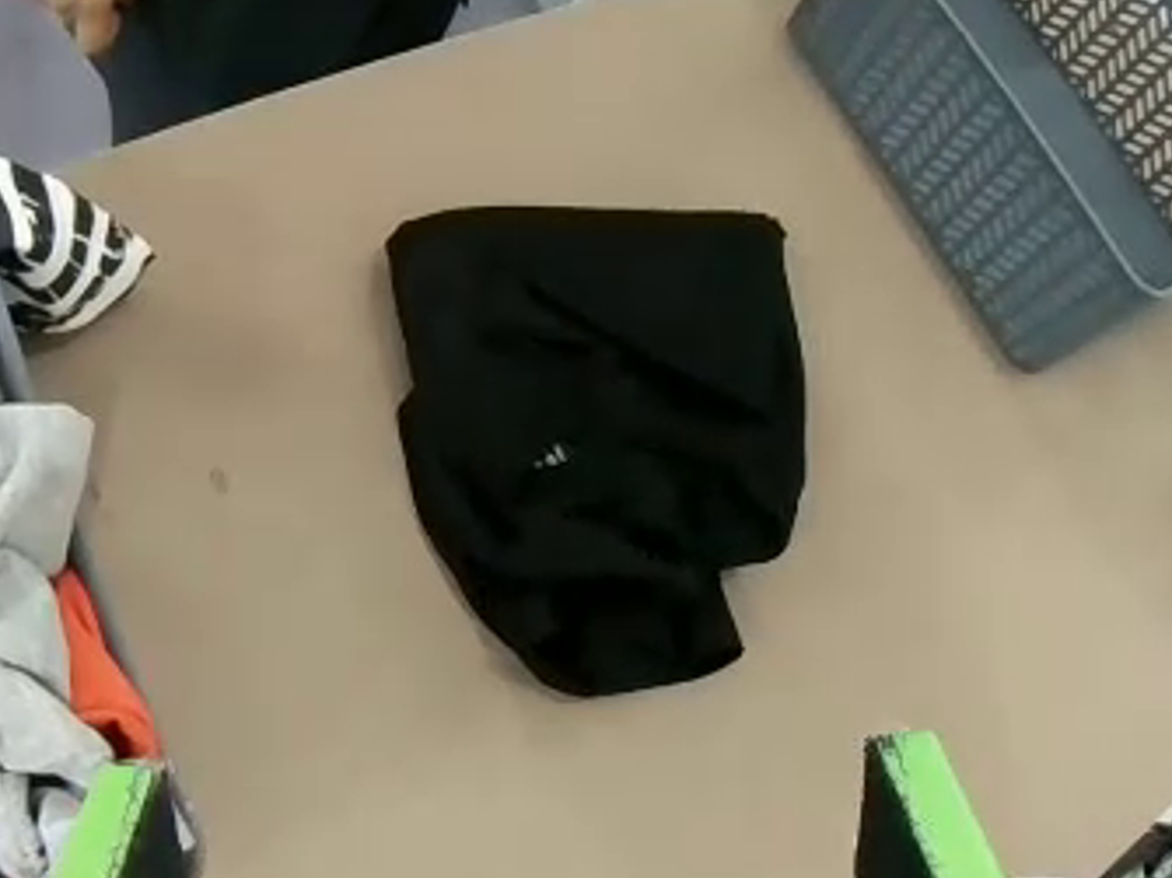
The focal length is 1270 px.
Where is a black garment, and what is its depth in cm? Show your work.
Pixel: (606, 369)
Opposite edges: (406, 461), (804, 435)
Size in pixels = √((804 − 406)² + (461 − 435)²) = 399 px
Actual size ≈ 20.0 cm
Distance = focal length × actual size / size in pixels = 1270 × 20.0 / 399 = 63.7 cm
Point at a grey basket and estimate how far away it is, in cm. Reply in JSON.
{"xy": [1002, 96], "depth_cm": 64.5}
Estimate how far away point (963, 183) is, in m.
0.700
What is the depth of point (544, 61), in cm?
72.6
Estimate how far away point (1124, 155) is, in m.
0.818
